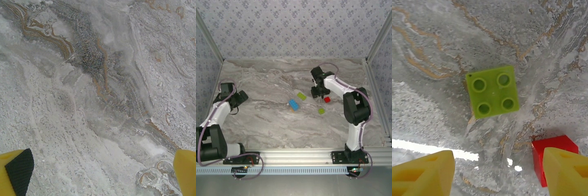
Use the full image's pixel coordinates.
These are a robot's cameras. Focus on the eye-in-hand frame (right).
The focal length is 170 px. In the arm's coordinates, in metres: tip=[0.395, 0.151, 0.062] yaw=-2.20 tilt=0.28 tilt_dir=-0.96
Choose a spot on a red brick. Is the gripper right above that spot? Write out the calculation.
Red brick: pixel (558, 142)
Going straight down, the gripper lands at: (493, 126)
Offset right in the picture ≈ 0.054 m
Offset up in the picture ≈ -0.014 m
Picture right, in the arm's axes = (cos(yaw), sin(yaw)) = (cos(-2.20), sin(-2.20)) = (-0.589, -0.808)
Picture up, in the arm's axes = (-sin(yaw), cos(yaw)) = (0.808, -0.589)
Move = offset right * picture right + offset up * picture up = 0.054 * (-0.589, -0.808) + (-0.014) * (0.808, -0.589) = (-0.043, -0.035) m
New position = tip + move = (0.395, 0.151) + (-0.043, -0.035) = (0.352, 0.116) m
Length of the move = sqrt((-0.043)^2 + (-0.035)^2) = 0.055 m
Lined up (within 0.02 m)? 0.055 >= 0.02, so no
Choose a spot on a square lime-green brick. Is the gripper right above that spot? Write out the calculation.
Square lime-green brick: pixel (492, 91)
Going straight down, the gripper lands at: (493, 126)
Offset right in the picture ≈ -0.002 m
Offset up in the picture ≈ 0.033 m
Picture right, in the arm's axes = (cos(yaw), sin(yaw)) = (cos(-2.20), sin(-2.20)) = (-0.589, -0.808)
Picture up, in the arm's axes = (-sin(yaw), cos(yaw)) = (0.808, -0.589)
Move = offset right * picture right + offset up * picture up = -0.002 * (-0.589, -0.808) + 0.033 * (0.808, -0.589) = (0.028, -0.018) m
New position = tip + move = (0.395, 0.151) + (0.028, -0.018) = (0.423, 0.133) m
Length of the move = sqrt(0.028^2 + (-0.018)^2) = 0.033 m
Lined up (within 0.02 m)? 0.033 >= 0.02, so no
